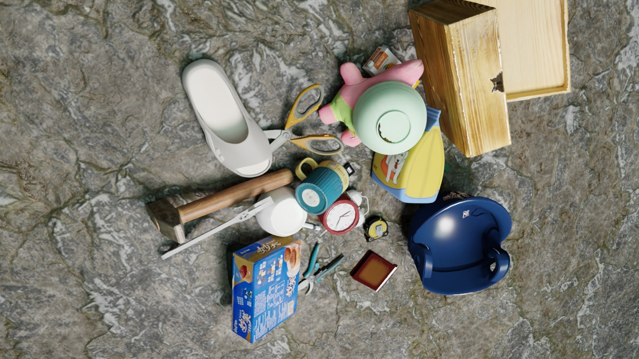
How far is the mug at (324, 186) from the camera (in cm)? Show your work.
Edge pixels: (295, 172), (354, 172)
True size across the line of sight ≈ 12.8 cm
Size in the image = 354 - 295 = 59 px
Focal length ≈ 460 px
Distance = focal length * true size / size in the image = 460 * 12.8 / 59 = 99.8 cm
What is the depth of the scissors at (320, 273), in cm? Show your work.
Edge pixels: (318, 243), (298, 290)
True size across the line of sight ≈ 12.8 cm
Size in the image = sqrt((318 - 298)^2 + (290 - 243)^2) = 51 px
Distance = focal length * true size / size in the image = 460 * 12.8 / 51 = 115.5 cm
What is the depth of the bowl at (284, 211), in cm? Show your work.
Edge pixels: (267, 192), (292, 234)
True size across the line of sight ≈ 11.0 cm
Size in the image = sqrt((292 - 267)^2 + (234 - 192)^2) = 49 px
Distance = focal length * true size / size in the image = 460 * 11.0 / 49 = 103.3 cm
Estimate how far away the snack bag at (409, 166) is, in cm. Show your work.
Edge pixels: (426, 106), (426, 203)
True size across the line of sight ≈ 21.7 cm
Size in the image = 203 - 106 = 97 px
Distance = focal length * true size / size in the image = 460 * 21.7 / 97 = 102.9 cm
